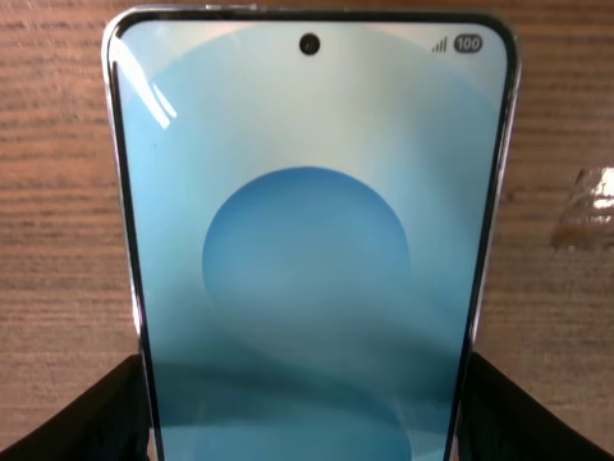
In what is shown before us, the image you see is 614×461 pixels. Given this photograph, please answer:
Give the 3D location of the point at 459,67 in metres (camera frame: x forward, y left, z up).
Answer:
(0.068, -0.025, 0.027)

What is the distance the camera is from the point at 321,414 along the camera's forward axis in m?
0.091

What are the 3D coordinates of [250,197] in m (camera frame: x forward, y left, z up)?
(0.074, 0.010, 0.006)

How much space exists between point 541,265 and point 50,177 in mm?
106

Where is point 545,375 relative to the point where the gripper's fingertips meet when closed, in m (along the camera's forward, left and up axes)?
(0.006, -0.060, -0.001)

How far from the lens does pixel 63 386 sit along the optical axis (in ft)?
0.329

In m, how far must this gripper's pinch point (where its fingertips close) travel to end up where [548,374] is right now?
0.061

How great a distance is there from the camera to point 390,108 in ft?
0.231

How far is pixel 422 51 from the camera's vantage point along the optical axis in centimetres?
6.8

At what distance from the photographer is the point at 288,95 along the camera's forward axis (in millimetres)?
70

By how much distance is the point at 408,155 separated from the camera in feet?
0.240

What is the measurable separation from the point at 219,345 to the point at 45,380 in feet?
0.165

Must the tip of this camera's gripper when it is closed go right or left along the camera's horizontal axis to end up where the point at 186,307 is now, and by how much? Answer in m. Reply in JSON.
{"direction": "left", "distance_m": 0.022}

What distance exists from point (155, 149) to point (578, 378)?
11.0 cm

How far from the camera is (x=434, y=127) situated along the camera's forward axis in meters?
0.072

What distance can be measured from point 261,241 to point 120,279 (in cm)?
3.7

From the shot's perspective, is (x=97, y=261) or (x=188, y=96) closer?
(x=188, y=96)

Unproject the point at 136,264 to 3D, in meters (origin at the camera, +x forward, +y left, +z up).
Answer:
(0.079, 0.033, -0.006)

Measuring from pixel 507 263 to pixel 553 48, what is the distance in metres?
0.044

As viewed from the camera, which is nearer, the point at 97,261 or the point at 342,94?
the point at 342,94

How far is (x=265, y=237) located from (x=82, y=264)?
0.145 ft

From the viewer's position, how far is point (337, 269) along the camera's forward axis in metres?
0.079

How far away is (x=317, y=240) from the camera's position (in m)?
0.077

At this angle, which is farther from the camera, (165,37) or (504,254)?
(504,254)
